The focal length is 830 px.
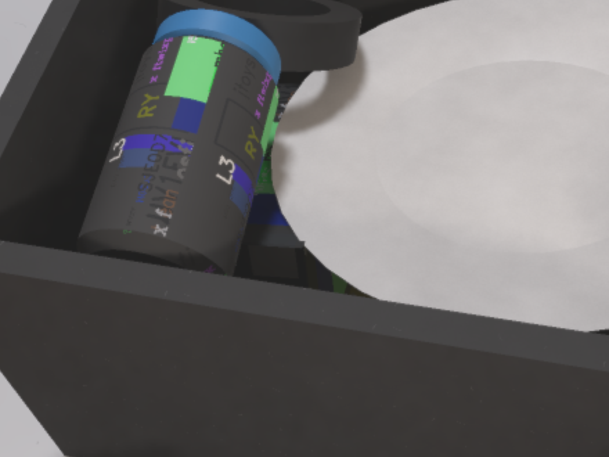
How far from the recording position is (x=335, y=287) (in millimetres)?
447

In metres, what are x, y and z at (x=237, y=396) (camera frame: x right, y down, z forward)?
(-0.030, 0.074, 0.363)

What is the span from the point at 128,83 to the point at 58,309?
19.1cm

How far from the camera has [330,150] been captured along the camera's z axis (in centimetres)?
42.7

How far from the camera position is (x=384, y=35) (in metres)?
0.484

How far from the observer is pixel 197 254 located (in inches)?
12.80

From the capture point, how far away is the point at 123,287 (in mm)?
305

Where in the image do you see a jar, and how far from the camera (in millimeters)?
[187,147], 338 millimeters

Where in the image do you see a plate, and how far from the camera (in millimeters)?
(505, 159), 412 millimeters

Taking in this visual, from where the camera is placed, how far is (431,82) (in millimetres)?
464

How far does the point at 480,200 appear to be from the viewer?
0.396 metres

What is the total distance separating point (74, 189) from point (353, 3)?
227 millimetres

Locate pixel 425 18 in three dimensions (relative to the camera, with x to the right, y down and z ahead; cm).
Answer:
(7.0, -12.2, 48.9)

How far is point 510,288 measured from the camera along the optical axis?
348 millimetres
